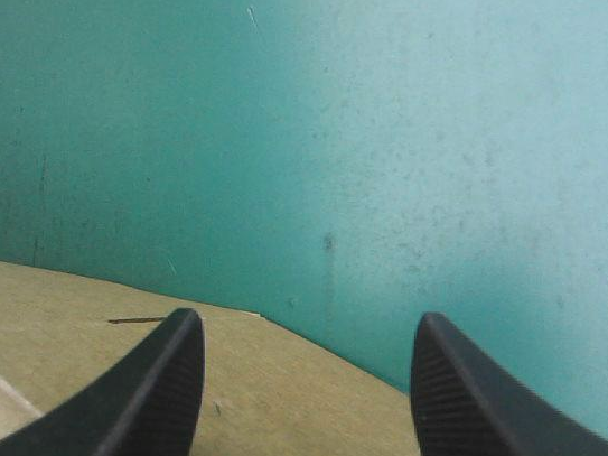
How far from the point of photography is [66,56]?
0.36 m

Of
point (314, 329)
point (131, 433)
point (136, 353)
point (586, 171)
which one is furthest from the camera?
point (314, 329)

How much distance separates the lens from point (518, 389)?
9.0 centimetres

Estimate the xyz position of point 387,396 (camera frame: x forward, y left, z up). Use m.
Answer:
(0.246, -0.037, -0.073)

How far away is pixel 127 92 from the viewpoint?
0.34 metres

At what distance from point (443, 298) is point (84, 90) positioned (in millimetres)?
255

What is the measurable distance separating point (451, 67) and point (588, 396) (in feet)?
0.54

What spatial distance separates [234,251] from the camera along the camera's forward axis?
1.017ft

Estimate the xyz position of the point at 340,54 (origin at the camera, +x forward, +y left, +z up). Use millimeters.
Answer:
(298, -20, 95)

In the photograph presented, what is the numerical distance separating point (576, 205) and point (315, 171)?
0.13 meters

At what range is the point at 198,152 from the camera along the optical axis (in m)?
0.32

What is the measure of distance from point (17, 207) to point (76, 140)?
60mm

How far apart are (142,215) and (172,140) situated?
48mm

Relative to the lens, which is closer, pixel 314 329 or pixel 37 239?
pixel 314 329

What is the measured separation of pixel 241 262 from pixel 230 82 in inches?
4.13

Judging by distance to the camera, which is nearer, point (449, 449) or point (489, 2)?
point (449, 449)

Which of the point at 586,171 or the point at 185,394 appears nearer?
the point at 185,394

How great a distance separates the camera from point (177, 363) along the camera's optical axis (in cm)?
10.1

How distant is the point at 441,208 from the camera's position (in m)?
0.28

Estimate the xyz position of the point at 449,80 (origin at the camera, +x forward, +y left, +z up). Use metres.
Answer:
(0.279, -0.074, 0.075)

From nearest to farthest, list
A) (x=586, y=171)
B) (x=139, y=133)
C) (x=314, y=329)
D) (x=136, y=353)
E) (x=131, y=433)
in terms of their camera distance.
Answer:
(x=131, y=433), (x=136, y=353), (x=586, y=171), (x=314, y=329), (x=139, y=133)

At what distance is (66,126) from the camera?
354 mm

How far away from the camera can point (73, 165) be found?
350 mm
